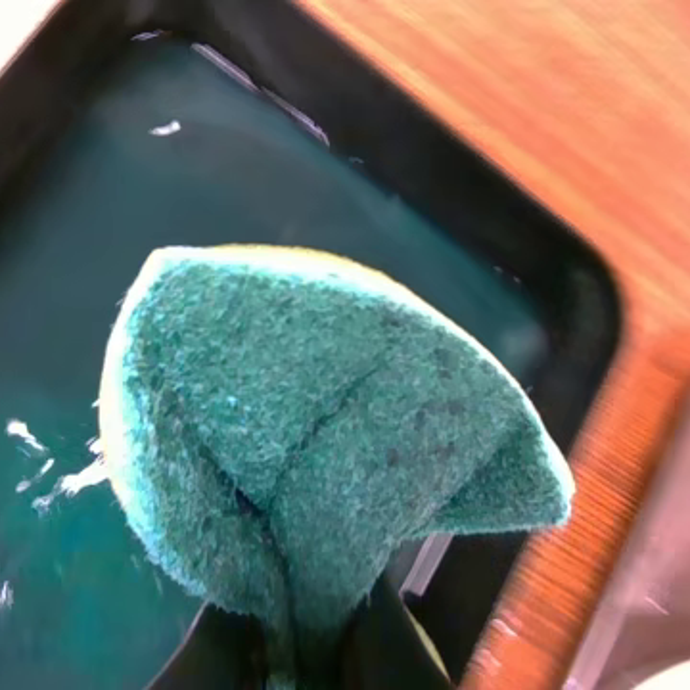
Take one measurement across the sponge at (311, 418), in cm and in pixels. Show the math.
Real size ≈ 4.8 cm
Edges: (140, 538), (451, 322)
Size in pixels = √((451 − 140)² + (538 − 322)²) = 379 px
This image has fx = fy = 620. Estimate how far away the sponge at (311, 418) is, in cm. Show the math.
Distance from the camera = focal length × real size ÷ size in pixels = 620 × 4.8 ÷ 379 = 7.9 cm
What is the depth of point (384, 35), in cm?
22.7
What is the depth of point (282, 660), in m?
0.079
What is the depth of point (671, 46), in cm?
26.8
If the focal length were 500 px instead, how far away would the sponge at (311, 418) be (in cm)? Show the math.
Distance from the camera = focal length × real size ÷ size in pixels = 500 × 4.8 ÷ 379 = 6.3 cm
